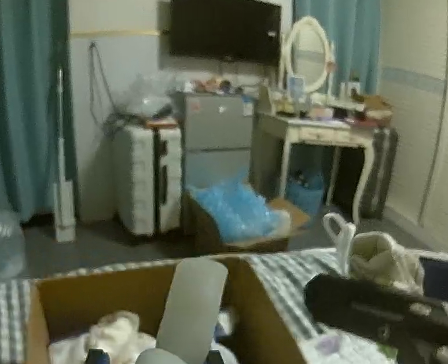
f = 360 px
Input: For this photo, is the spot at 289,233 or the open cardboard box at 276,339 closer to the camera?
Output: Should be the open cardboard box at 276,339.
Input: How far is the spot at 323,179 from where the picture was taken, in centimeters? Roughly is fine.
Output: 241 cm from the camera.
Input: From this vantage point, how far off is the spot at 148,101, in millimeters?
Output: I'd say 1767 mm.
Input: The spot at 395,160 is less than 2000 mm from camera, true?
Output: No.
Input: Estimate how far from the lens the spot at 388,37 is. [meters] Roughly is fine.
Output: The spot at 388,37 sits about 2.54 m away.
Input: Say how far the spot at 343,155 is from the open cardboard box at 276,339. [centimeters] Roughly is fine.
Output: approx 244 cm
